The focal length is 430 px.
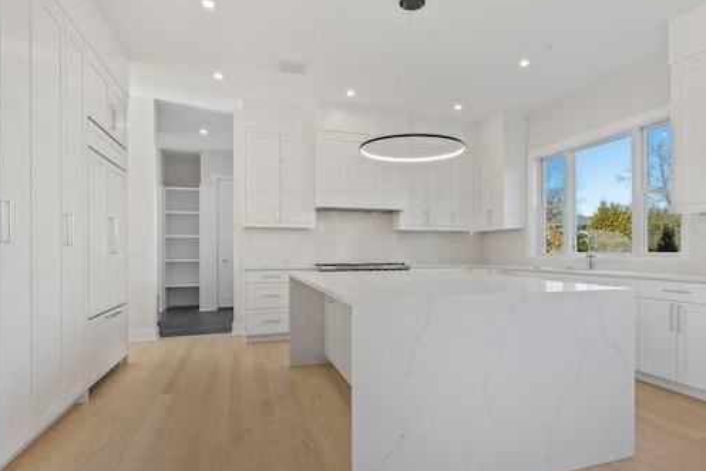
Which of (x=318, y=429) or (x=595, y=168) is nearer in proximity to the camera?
(x=318, y=429)

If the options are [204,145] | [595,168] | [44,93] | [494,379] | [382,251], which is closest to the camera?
[494,379]

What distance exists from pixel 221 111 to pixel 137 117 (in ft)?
3.21

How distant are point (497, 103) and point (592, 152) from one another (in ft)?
4.14

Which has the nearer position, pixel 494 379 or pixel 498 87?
pixel 494 379

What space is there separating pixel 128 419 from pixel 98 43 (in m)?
2.70

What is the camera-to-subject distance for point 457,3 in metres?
3.05

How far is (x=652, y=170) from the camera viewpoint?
379cm

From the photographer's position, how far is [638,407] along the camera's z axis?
105 inches

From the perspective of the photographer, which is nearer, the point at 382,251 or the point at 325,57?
the point at 325,57

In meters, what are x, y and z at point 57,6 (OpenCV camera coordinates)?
(-1.71, -1.34, 2.71)

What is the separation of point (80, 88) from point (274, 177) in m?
2.52

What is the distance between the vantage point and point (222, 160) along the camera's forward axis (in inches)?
327

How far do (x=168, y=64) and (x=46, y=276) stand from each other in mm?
2649

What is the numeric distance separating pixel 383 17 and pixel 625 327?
273 centimetres

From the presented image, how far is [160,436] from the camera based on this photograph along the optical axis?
99.0 inches

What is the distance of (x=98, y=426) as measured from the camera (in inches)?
106

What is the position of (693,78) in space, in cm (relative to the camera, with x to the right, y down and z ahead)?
(252, -116, 296)

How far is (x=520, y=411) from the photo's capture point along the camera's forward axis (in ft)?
6.01

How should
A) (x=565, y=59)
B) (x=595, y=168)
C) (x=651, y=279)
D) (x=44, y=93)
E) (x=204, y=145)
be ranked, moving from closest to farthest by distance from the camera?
(x=44, y=93) < (x=651, y=279) < (x=565, y=59) < (x=595, y=168) < (x=204, y=145)

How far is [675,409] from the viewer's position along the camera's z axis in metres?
2.63

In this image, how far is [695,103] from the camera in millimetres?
2961

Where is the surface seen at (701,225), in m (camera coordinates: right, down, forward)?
(2.78, -0.08, 3.18)
